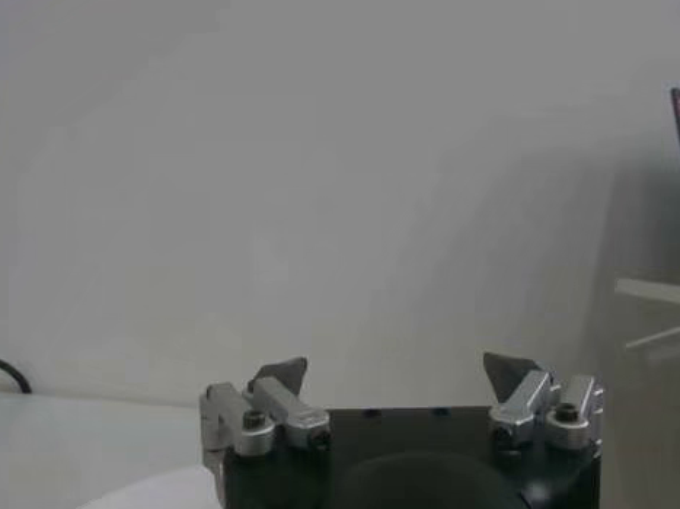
For this photo, is pixel (206,211) or pixel (647,425) closer to the camera? Reply in plain English.
Pixel (206,211) sits closer.
Work out how far pixel (157,330) is from the camera's viewpoint. Answer in mm. Roughly is fine. Reply in plain English.
The depth is 528 mm.
depth from camera for pixel (650,341)
Answer in mm. Roughly is fine. Reply in plain English.
That's 494 mm.
Along the viewing direction, how far away is pixel (455,314) in mm? Roughly is fine. Reply in plain English.
Around 589 mm.
camera to pixel (77,454) distance pls
Answer in mm. Roughly is fine. Reply in plain English.
Maybe 400 mm.
